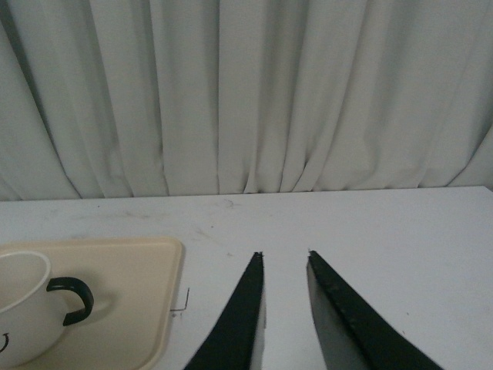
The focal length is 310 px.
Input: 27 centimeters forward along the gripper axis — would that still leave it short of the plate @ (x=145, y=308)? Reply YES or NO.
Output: NO
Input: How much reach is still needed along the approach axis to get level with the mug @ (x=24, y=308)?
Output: approx. 11.5 centimeters
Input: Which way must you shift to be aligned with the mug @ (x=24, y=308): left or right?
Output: left
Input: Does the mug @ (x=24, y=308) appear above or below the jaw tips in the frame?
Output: below
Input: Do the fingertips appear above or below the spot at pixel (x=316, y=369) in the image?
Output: above
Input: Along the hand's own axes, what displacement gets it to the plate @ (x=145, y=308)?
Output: left: 13.8 centimeters, then down: 25.9 centimeters, then forward: 18.5 centimeters
